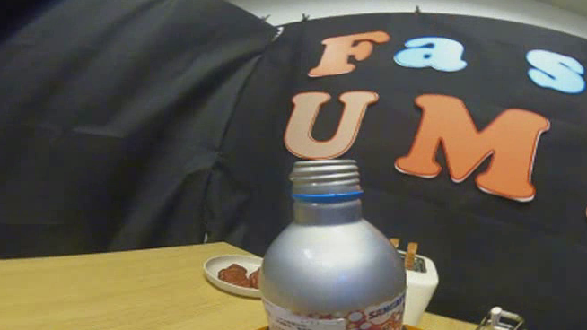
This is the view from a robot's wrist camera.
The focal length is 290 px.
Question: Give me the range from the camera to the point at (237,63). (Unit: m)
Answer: 1.081 meters.

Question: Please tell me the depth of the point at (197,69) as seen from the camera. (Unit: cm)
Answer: 96.0 centimeters.

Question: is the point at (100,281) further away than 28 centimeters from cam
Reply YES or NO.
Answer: YES.

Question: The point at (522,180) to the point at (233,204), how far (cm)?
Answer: 91.7 centimeters.

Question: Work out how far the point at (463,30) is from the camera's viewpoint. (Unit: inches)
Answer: 28.5 inches.

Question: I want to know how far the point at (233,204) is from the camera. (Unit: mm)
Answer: 1037 millimeters.

